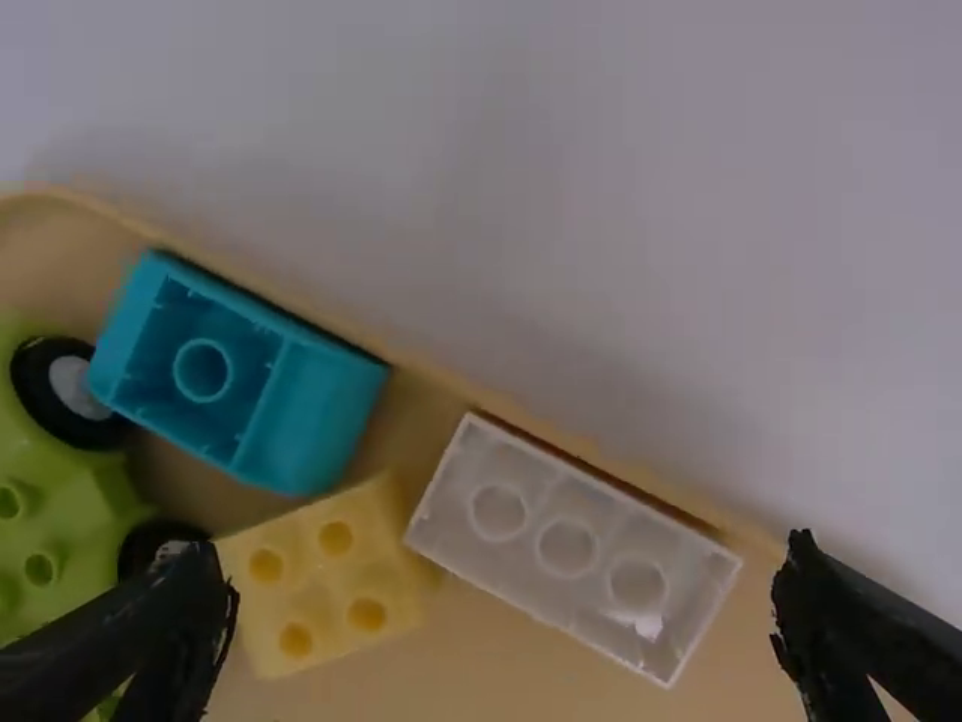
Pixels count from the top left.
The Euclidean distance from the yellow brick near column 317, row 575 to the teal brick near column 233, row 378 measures 0.044 meters.
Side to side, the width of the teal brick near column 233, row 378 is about 0.034 meters.
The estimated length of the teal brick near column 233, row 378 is 0.059 meters.
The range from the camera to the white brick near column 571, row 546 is 0.123 meters.
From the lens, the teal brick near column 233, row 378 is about 0.119 meters away.
